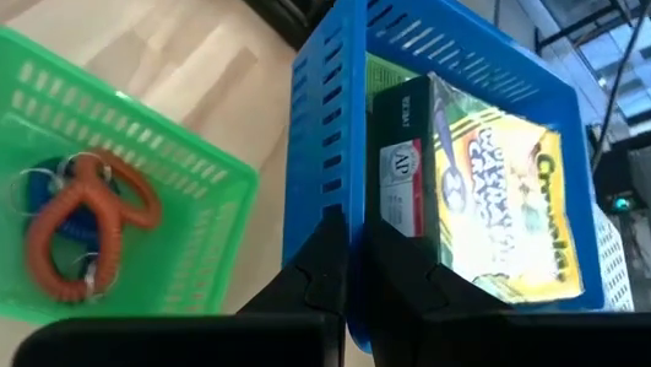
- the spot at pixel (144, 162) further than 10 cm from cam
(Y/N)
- Y
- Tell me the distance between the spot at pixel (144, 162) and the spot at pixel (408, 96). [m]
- A string stretched from the spot at pixel (144, 162) to the spot at pixel (408, 96) would measure 0.175 m.
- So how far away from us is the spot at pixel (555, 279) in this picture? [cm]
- From where the picture was taken, the spot at pixel (555, 279) is about 16.0 cm away.
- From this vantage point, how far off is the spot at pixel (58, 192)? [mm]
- The spot at pixel (58, 192) sits 208 mm from the camera.
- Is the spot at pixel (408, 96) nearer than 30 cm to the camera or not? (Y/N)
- Y
